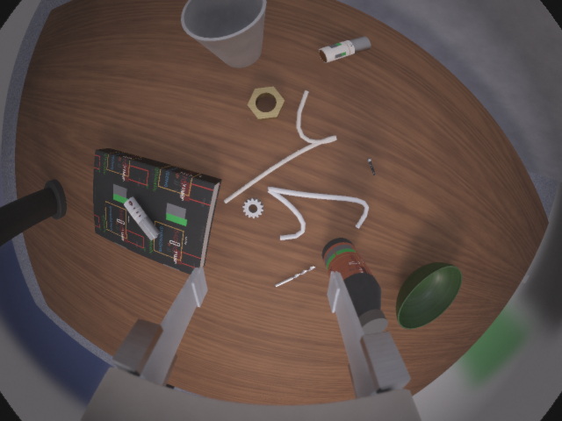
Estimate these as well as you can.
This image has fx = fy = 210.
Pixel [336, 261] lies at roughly 25.2 cm from the camera.
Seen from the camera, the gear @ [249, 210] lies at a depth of 27.8 cm.
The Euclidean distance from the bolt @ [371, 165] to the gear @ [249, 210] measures 17.7 cm.
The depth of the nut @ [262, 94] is 22.3 cm.
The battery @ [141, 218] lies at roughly 23.6 cm from the camera.
